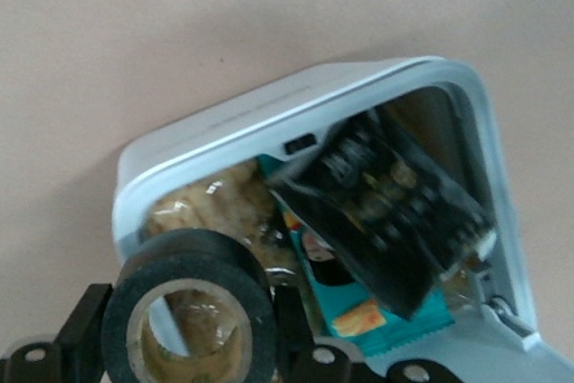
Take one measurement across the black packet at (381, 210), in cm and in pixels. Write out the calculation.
Actual size ≈ 5.3 cm
Opposite edges: (337, 254), (433, 160)
Size in pixels = sqrt((433 - 337)^2 + (254 - 160)^2) = 134 px
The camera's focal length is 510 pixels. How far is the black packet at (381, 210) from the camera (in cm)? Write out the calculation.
Distance = focal length * actual size / size in pixels = 510 * 5.3 / 134 = 20.2 cm
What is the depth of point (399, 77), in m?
0.18
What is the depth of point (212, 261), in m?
0.14
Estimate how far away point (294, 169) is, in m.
0.19
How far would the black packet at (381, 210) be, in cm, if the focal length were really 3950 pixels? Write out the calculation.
Distance = focal length * actual size / size in pixels = 3950 * 5.3 / 134 = 156.2 cm
